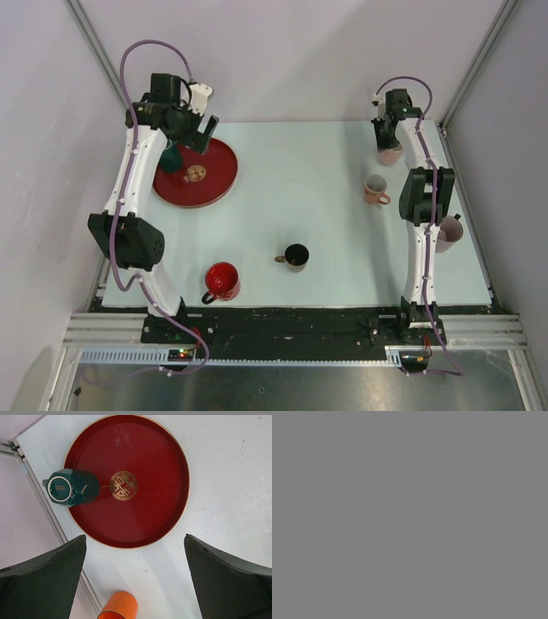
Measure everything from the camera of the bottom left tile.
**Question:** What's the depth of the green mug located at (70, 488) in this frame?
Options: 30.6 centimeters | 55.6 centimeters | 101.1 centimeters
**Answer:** 30.6 centimeters

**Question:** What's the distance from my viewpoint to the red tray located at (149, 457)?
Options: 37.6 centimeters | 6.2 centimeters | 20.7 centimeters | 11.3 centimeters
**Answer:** 37.6 centimeters

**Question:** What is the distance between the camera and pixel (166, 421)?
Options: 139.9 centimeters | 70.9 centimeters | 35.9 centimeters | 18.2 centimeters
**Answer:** 35.9 centimeters

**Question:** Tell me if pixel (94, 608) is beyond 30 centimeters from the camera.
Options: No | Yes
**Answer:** Yes

